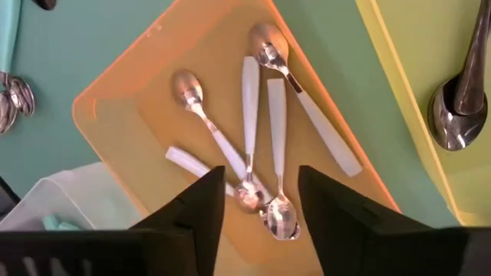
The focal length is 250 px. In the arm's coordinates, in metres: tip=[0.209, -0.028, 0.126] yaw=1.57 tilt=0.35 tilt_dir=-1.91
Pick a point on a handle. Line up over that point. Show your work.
Handle: at (251, 65)
Where the gripper would land: (301, 127)
Error right in the image: about -0.045 m
Error up in the image: about 0.053 m
Image right, in the arm's axes = (cos(yaw), sin(yaw)) = (cos(1.57), sin(1.57)) = (0.001, 1.000)
Image up, in the arm's axes = (-sin(yaw), cos(yaw)) = (-1.000, 0.001)
Move = error right * image right + error up * image up = -0.045 * (0.001, 1.000) + 0.053 * (-1.000, 0.001) = (-0.053, -0.045) m
Target = tip + move = (0.209, -0.028) + (-0.053, -0.045) = (0.156, -0.073) m
Length of the move = sqrt((-0.053)^2 + (-0.045)^2) = 0.070 m
Lined up already (within 0.02 m)? 0.070 >= 0.02, so no
